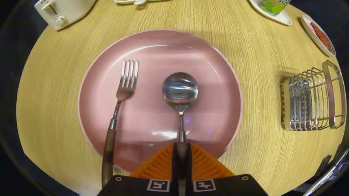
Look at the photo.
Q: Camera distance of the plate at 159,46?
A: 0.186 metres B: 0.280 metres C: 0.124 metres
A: A
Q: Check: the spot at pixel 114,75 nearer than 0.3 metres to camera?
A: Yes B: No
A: A
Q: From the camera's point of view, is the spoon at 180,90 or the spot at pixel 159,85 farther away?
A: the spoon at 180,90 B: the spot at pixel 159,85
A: B
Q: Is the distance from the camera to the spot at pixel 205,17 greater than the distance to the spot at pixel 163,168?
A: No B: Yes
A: B
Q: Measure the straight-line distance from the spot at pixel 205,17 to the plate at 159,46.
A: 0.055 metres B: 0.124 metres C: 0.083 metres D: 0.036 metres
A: B
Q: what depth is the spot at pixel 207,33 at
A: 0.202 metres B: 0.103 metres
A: A
